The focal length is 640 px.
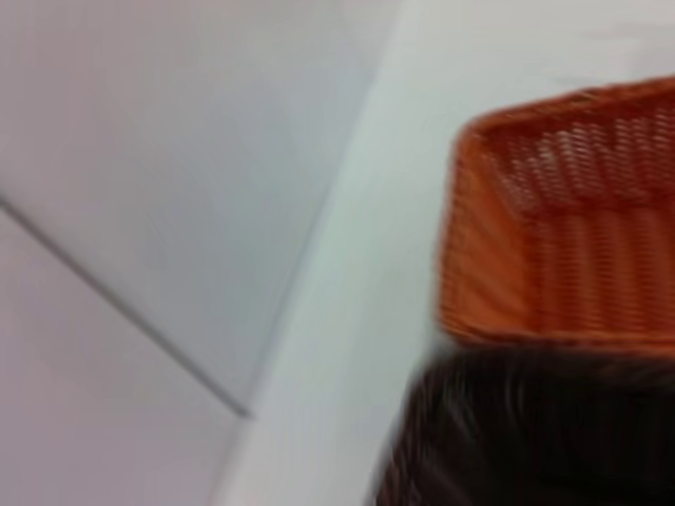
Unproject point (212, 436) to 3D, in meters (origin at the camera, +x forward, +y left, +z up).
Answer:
(0.492, 0.090, -0.138)

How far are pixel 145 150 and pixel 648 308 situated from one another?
0.35m

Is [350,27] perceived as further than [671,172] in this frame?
Yes

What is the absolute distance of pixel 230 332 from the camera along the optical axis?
50.5 cm

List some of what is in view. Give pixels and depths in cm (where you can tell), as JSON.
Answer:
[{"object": "orange basket", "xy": [564, 221], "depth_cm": 49.7}, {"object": "brown basket", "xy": [527, 432]}]

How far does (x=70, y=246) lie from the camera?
37.7 centimetres

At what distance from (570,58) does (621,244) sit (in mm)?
208

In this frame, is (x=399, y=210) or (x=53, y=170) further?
(x=399, y=210)

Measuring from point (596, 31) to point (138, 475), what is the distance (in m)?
0.53

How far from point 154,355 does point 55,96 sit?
17.7 centimetres

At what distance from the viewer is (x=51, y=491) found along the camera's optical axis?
0.37 m

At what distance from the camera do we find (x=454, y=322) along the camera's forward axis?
15.41 inches

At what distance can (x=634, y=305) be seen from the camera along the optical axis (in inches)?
17.18

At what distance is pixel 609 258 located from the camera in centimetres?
46.4

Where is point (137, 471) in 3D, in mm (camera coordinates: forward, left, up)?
(428, 127, -143)

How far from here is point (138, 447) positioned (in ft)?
1.41

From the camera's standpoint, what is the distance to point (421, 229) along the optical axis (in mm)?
549
